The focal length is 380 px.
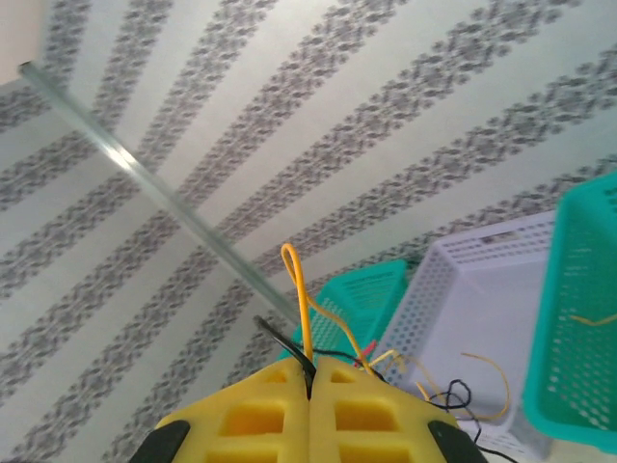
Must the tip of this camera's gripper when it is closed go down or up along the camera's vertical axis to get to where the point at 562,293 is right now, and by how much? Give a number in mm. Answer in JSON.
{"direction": "down", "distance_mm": 30}

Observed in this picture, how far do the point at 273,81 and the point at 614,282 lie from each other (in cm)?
58.2

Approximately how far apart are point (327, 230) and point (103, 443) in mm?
622

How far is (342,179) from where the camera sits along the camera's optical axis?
735 mm

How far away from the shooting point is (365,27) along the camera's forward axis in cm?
53.8

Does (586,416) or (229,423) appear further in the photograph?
(586,416)

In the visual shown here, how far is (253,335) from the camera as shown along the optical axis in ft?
3.344

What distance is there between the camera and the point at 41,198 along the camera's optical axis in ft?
2.672

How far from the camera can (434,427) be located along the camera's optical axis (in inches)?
2.41

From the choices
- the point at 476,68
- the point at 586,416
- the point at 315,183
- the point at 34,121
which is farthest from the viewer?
the point at 34,121

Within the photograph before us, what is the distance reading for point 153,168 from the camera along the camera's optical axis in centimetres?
95.1

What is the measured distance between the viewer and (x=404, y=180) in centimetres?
67.7

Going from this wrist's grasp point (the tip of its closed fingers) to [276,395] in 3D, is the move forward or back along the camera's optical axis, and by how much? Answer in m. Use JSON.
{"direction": "back", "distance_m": 0.021}

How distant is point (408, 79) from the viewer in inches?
22.09

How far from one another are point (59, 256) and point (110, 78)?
39.6 cm

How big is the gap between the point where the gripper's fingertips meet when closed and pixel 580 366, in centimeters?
41.7

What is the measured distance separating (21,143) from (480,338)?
3.269 ft

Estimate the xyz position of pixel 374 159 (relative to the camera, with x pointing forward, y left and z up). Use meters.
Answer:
(0.674, -0.117, 0.135)

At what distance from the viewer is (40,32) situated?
809mm

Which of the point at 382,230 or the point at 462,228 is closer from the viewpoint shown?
the point at 462,228

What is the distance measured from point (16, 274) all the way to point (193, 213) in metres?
0.400

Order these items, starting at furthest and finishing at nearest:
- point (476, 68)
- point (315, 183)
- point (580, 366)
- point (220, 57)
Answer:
1. point (315, 183)
2. point (220, 57)
3. point (476, 68)
4. point (580, 366)

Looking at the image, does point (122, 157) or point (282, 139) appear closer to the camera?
point (282, 139)

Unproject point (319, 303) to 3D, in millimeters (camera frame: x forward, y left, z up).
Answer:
(869, -25, -155)

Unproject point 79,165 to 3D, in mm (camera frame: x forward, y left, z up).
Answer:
(886, 540, 165)

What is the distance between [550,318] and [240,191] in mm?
663

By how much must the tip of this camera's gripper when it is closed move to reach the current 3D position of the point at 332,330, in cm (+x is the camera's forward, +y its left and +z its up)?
(76.5, -5.2, -17.9)
